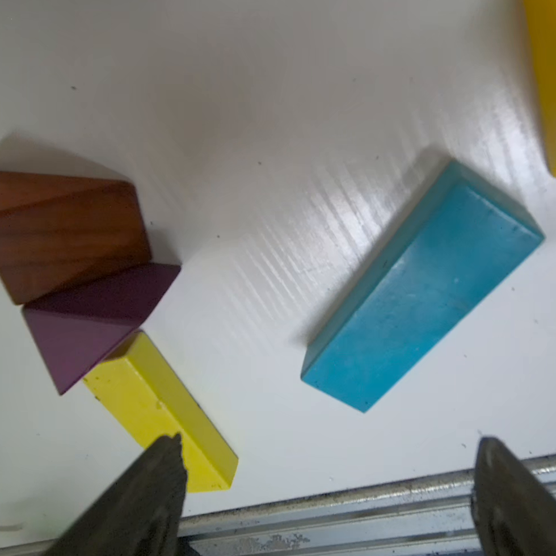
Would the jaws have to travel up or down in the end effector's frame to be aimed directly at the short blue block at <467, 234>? Up.
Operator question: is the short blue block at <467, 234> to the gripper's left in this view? No
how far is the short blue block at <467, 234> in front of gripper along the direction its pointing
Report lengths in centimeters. Approximately 3.1 cm.
